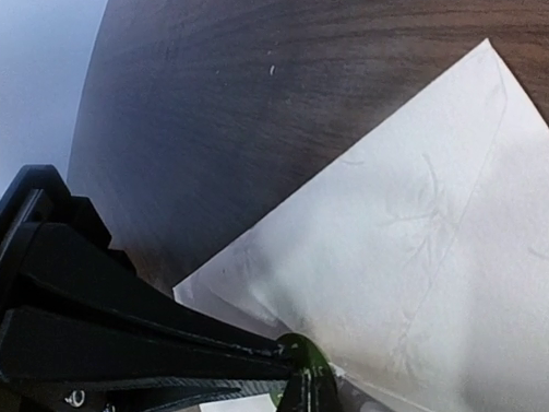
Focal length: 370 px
[request] Depth-wise, which is further back, the spot at pixel (164, 254) or the spot at pixel (182, 397)? Tell me briefly.
[reply] I'd go with the spot at pixel (164, 254).
[request] How far does the spot at pixel (366, 202) sit from the spot at pixel (355, 60)? No need to be exact. Tell me briefly.
[reply] 4 centimetres
[request] Compare the depth of the spot at pixel (355, 60) and the spot at pixel (454, 317). Which is farther? Tell me briefly.
[reply] The spot at pixel (355, 60) is more distant.
[request] From the camera's viewpoint, is the spot at pixel (366, 202) closer in than the spot at pixel (9, 102)? Reply YES or NO.
[reply] YES.
[request] The spot at pixel (15, 26) is how far from the camera? No need to be exact. Tell me briefly.
[reply] Roughly 45 centimetres.
[request] How far is the spot at pixel (164, 254) located from the spot at pixel (15, 26)? No need to be exact. Tell me briefly.
[reply] Looks like 54 centimetres.
